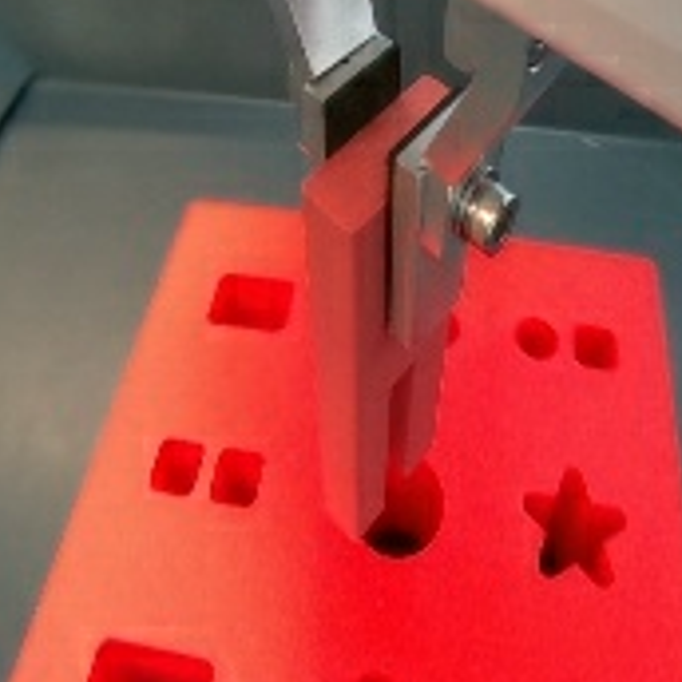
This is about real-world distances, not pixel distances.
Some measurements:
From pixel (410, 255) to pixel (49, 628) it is 0.167 m.
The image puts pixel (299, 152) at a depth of 0.420 m.
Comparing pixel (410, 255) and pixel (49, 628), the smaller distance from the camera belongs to pixel (410, 255).
